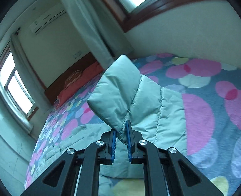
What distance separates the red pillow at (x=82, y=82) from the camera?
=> ~1.281 m
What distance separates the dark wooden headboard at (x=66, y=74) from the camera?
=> ~1.551 m
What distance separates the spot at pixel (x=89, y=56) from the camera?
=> ~1.595 m
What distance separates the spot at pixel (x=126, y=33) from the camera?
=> ~0.719 m
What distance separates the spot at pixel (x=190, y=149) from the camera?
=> ~0.127 m
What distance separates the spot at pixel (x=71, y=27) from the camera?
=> ~1.356 m
